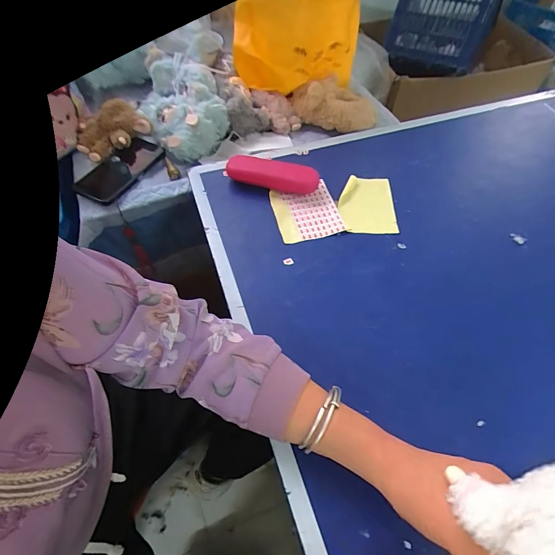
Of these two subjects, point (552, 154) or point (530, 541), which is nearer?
point (530, 541)

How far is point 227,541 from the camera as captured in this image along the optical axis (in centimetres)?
73.1

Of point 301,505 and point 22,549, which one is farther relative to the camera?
point 301,505

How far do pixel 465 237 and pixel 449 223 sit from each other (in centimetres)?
3.3

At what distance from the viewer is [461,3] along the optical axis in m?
1.230

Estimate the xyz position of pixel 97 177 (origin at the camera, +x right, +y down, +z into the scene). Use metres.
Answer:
(-0.356, -0.199, 0.657)

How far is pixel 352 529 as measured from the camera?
1.038 ft

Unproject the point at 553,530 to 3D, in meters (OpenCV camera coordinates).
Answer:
(0.150, 0.138, 0.181)

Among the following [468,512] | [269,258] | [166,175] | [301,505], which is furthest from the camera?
[166,175]

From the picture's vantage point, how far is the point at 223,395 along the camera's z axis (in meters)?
0.330

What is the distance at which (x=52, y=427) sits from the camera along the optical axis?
263mm

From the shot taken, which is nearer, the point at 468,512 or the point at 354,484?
the point at 468,512

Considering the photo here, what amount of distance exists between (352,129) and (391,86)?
2.729ft

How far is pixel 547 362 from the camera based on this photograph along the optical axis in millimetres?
406

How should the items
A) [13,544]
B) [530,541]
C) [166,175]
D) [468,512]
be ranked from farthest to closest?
[166,175], [13,544], [468,512], [530,541]

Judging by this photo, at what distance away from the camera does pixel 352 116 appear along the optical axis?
2.081 ft

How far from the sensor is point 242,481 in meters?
0.785

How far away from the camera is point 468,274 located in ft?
1.547

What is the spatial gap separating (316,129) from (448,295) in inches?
16.41

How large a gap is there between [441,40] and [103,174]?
52.28 inches

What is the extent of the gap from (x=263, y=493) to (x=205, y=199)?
2.222 ft

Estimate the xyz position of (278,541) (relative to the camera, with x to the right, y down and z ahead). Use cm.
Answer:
(0.3, 58.0, 72.7)

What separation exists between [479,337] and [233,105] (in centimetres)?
54.1
